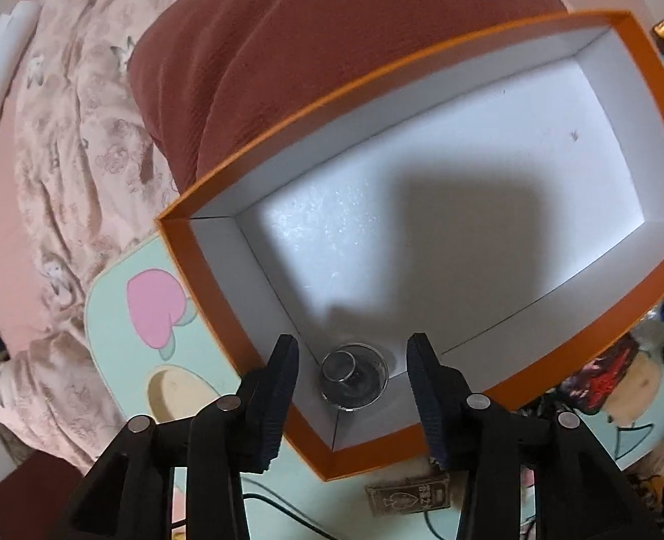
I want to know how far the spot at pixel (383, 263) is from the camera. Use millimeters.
173 mm.
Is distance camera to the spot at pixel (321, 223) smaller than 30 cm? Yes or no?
Yes.
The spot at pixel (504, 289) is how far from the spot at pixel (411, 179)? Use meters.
0.085 m.
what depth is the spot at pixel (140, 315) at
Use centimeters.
22.6 cm.
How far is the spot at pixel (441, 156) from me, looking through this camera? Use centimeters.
15.7 cm.
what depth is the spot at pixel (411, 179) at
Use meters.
0.162 m.
